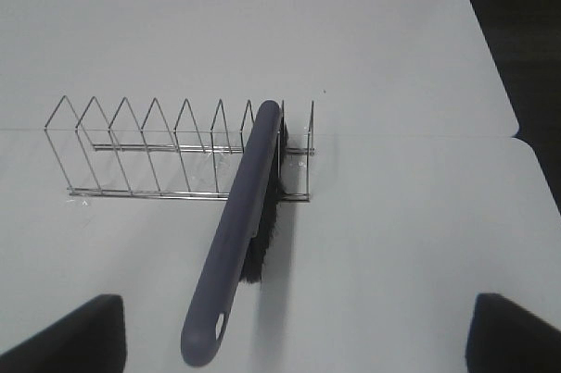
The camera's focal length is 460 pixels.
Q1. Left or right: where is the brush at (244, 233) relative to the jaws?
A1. Left

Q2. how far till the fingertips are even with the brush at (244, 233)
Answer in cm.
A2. 27.1 cm

